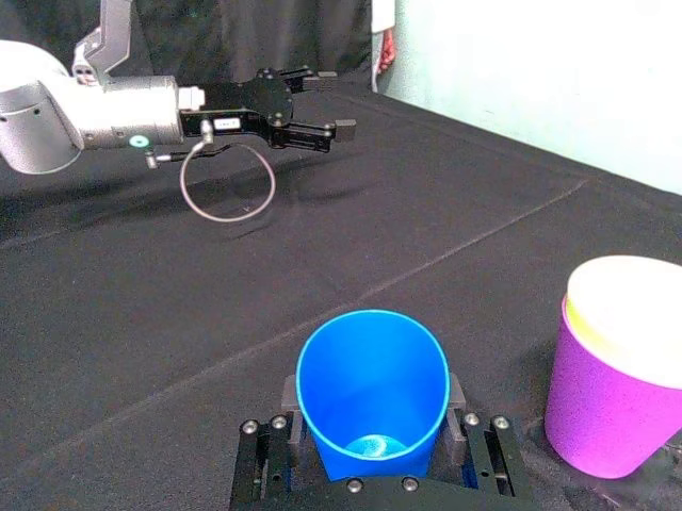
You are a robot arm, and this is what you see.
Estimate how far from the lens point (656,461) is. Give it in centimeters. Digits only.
20.5
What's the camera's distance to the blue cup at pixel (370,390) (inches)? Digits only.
7.7
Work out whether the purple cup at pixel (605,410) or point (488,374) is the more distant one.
point (488,374)
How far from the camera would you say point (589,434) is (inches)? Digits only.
7.2
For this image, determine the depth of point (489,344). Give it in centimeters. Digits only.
27.3
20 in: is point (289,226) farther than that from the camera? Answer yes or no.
no
